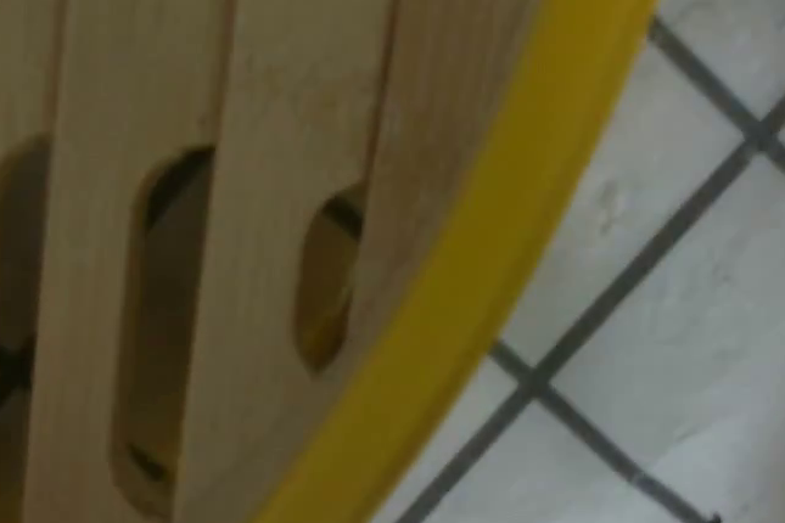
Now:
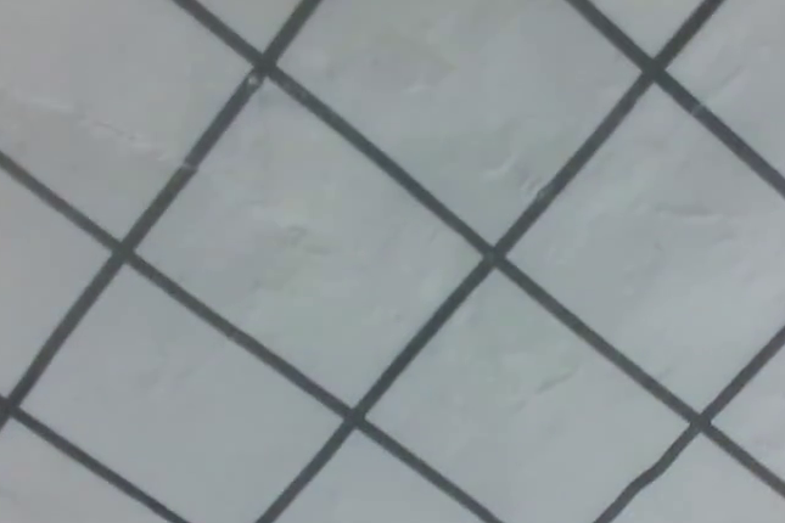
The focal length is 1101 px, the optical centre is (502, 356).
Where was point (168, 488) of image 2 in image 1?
out of view
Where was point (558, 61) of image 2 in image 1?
out of view
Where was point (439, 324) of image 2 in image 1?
out of view
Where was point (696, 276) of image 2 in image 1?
out of view
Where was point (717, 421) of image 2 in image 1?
out of view
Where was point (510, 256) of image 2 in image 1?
out of view
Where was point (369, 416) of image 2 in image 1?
out of view
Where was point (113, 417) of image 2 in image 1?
out of view
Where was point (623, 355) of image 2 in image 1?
out of view
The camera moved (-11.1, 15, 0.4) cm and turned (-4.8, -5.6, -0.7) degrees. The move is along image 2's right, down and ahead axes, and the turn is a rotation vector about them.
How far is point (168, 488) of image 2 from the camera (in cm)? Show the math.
Match in image 1: out of view, so can't triangulate
Estimated depth ≈ 20.5 cm
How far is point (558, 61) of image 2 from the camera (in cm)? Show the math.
Match in image 1: out of view, so can't triangulate
Estimated depth ≈ 17.6 cm
